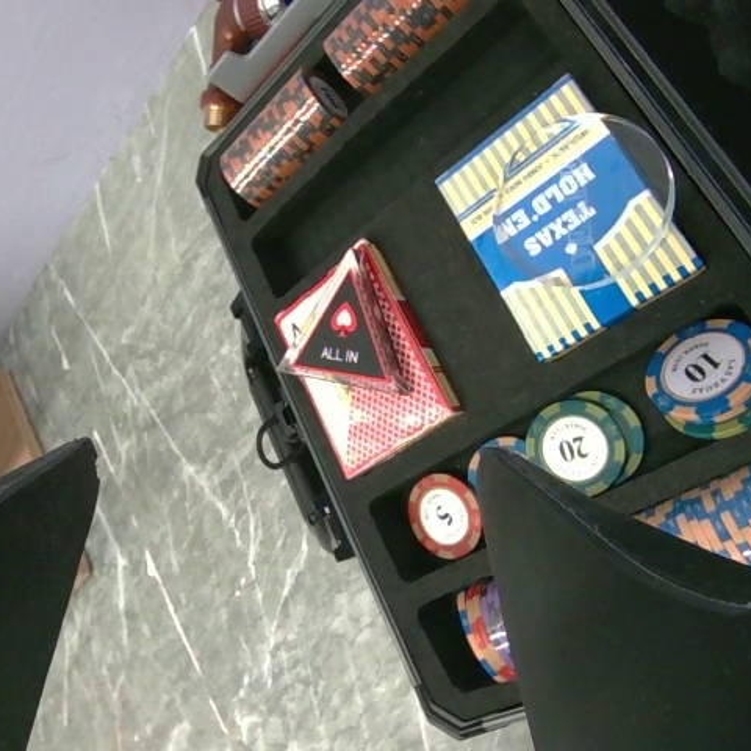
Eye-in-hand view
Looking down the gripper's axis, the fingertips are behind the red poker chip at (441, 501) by 3.0 inches.
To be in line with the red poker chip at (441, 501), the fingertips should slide 2.6 inches to the right.
